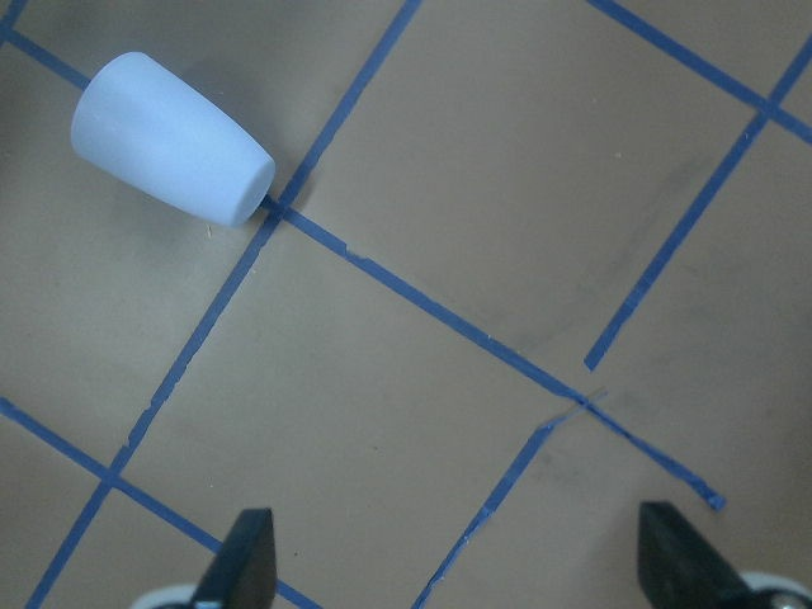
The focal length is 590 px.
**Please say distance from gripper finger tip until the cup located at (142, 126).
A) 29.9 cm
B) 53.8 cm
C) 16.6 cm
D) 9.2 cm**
A

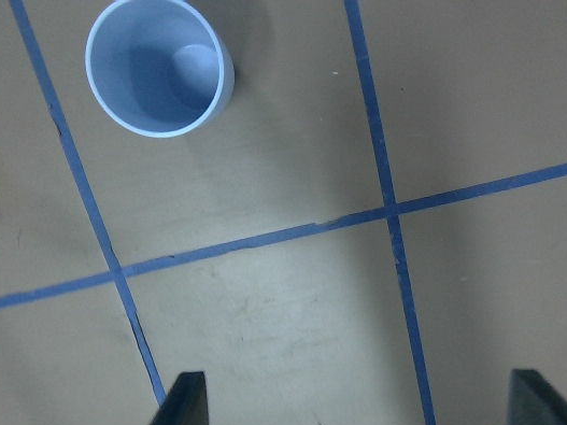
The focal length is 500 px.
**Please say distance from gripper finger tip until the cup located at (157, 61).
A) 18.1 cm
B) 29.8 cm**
B

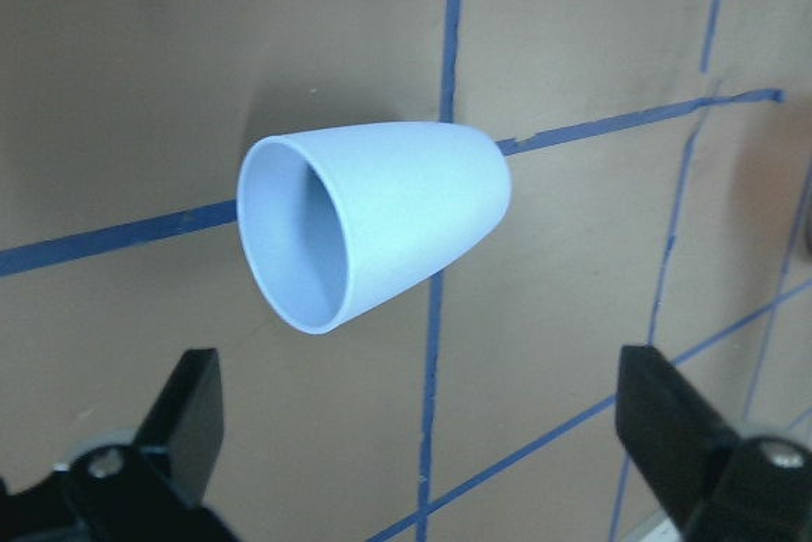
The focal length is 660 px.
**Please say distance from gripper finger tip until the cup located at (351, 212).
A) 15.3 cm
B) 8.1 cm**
B

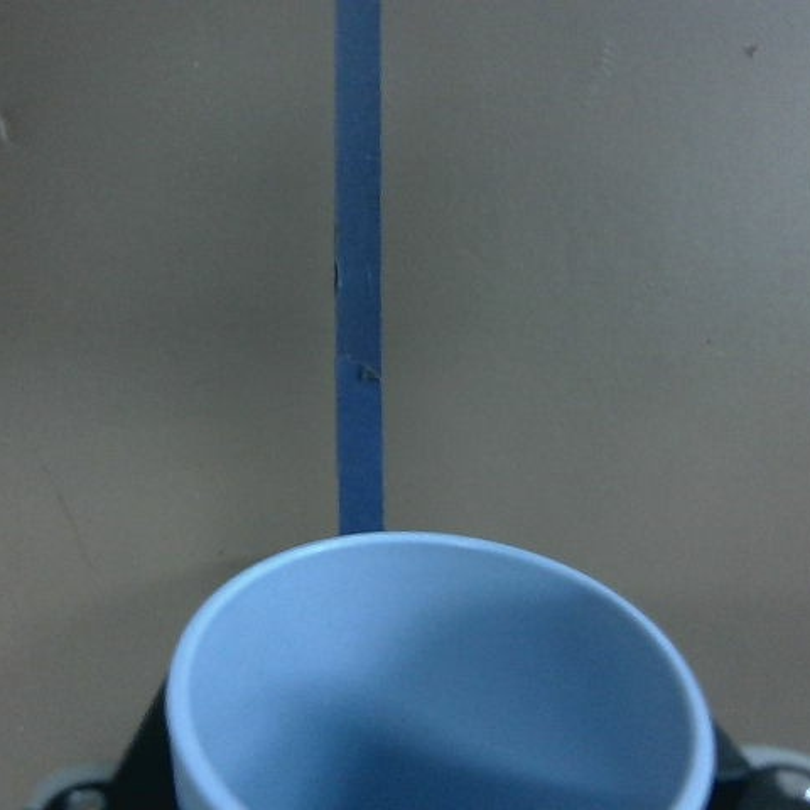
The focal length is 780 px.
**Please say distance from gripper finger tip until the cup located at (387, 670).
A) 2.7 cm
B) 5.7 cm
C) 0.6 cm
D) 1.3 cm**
A

